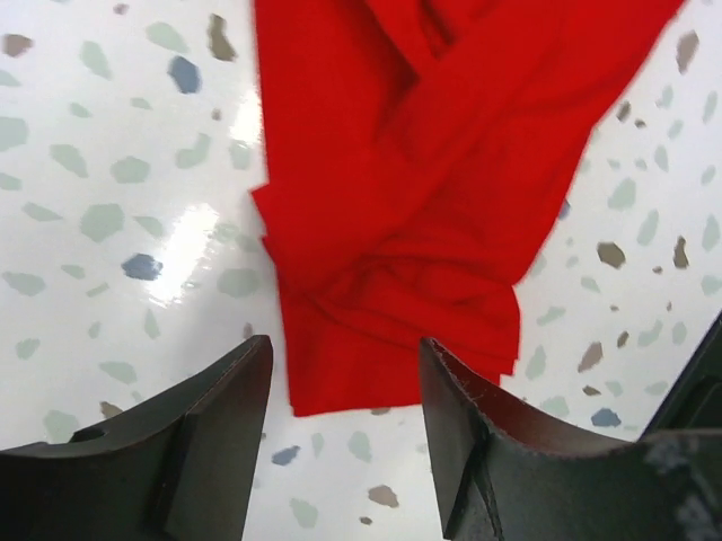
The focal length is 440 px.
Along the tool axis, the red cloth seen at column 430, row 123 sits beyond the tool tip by 8.7 cm.
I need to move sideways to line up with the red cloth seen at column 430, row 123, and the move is 3.4 cm right.
